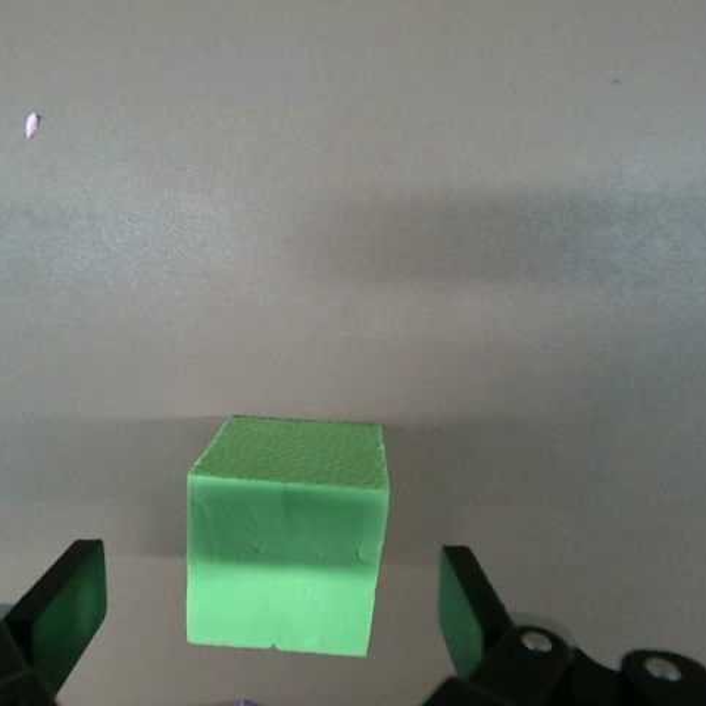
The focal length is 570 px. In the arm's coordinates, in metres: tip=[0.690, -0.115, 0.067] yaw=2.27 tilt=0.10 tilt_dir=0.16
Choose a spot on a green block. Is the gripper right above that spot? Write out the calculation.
Green block: at (290, 496)
Where the gripper would land: (277, 553)
Offset right in the picture ≈ 0.005 m
Offset up in the picture ≈ 0.018 m
Picture right, in the arm's axes = (cos(yaw), sin(yaw)) = (cos(2.27), sin(2.27)) = (-0.644, 0.765)
Picture up, in the arm's axes = (-sin(yaw), cos(yaw)) = (-0.765, -0.644)
Move = offset right × picture right + offset up × picture up = 0.005 × (-0.644, 0.765) + 0.018 × (-0.765, -0.644) = (-0.017, -0.008) m
Goal = tip + move = (0.690, -0.115) + (-0.017, -0.008) = (0.673, -0.123) m
Length of the move = √((-0.017)² + (-0.008)²) = 0.019 m
Lined up (within 0.02 m)? 0.019 < 0.02, so yes
